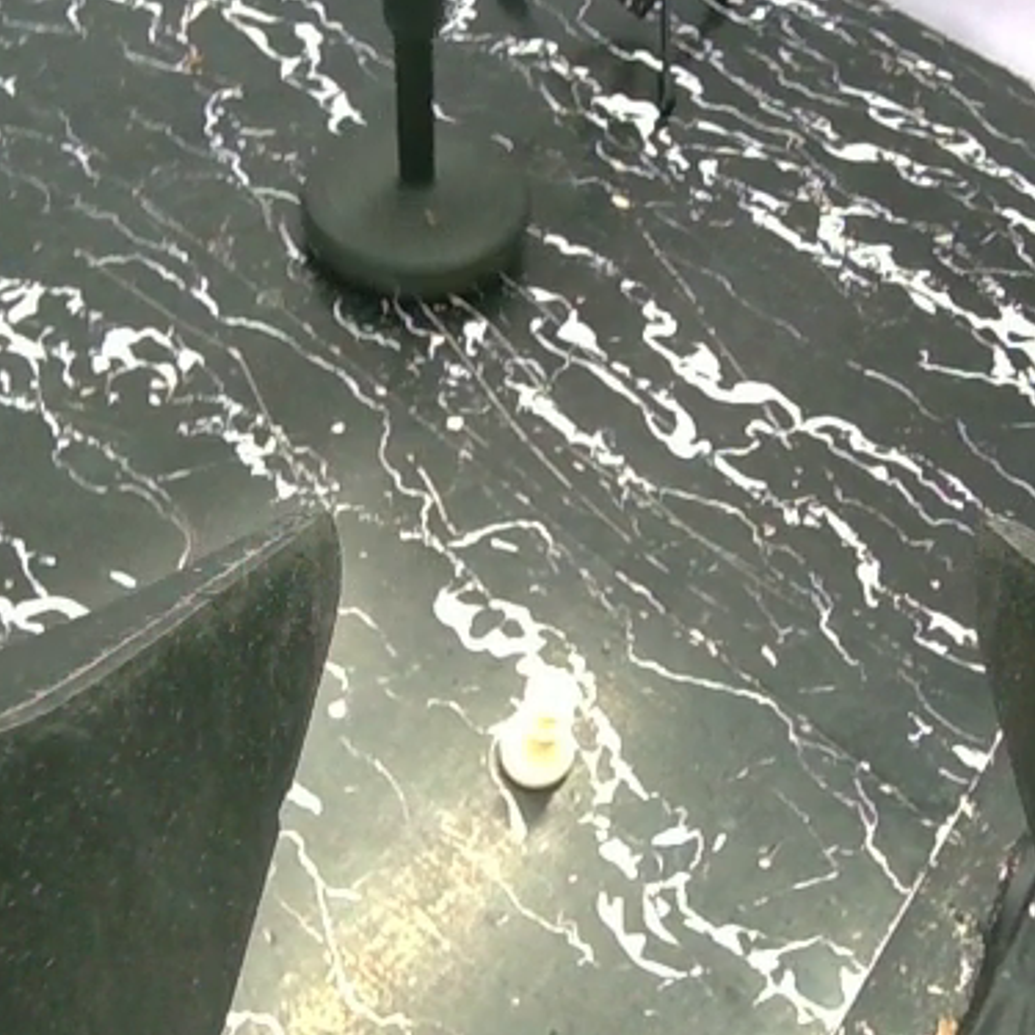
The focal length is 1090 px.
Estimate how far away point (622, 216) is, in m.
0.578
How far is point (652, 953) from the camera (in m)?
0.349
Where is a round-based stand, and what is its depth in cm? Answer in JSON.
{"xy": [420, 244], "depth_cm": 50.0}
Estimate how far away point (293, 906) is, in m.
0.337
